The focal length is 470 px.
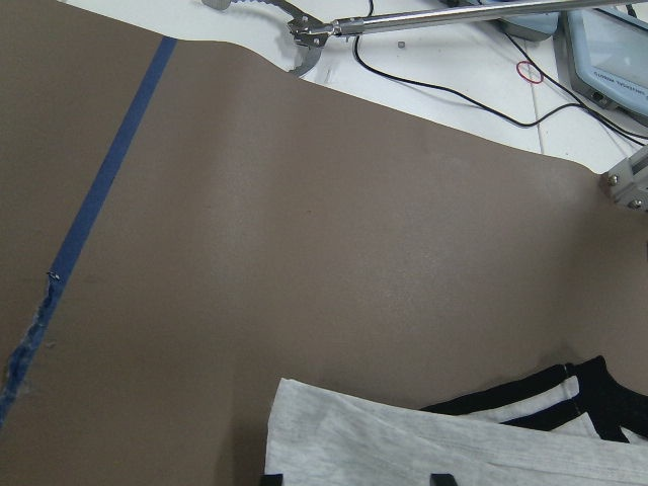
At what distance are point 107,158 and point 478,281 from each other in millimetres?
246

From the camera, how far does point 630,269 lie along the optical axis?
0.361 meters

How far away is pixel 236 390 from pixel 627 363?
10.25 inches

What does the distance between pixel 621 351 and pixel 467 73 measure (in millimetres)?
410

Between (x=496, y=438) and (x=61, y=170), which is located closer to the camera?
(x=496, y=438)

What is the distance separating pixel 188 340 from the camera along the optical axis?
0.797ft

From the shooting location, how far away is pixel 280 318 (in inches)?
10.35

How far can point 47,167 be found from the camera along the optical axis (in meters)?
0.266

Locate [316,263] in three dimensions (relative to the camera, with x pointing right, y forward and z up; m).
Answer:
(-0.005, 0.286, -0.011)

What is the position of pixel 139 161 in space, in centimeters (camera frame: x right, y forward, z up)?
(-11.2, 28.5, 5.1)

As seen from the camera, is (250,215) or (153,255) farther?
(250,215)

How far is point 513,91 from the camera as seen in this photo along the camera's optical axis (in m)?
0.616

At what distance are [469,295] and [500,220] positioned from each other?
0.244 ft

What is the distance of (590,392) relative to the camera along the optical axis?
28.8 centimetres

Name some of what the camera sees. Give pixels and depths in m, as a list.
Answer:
- grey cloth (426, 446): 0.233 m

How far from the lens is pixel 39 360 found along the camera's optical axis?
219 millimetres

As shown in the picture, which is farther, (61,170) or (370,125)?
(370,125)

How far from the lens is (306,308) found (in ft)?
0.887
